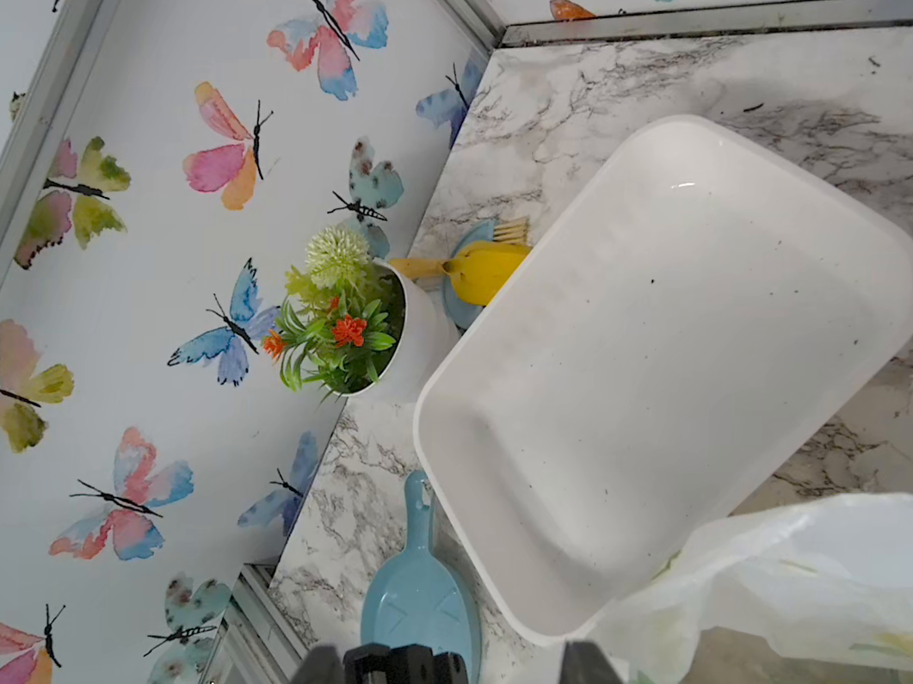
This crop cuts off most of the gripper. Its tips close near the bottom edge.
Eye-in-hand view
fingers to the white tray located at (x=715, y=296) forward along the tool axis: 373 millimeters
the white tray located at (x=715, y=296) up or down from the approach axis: down
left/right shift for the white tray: right: 221 millimeters
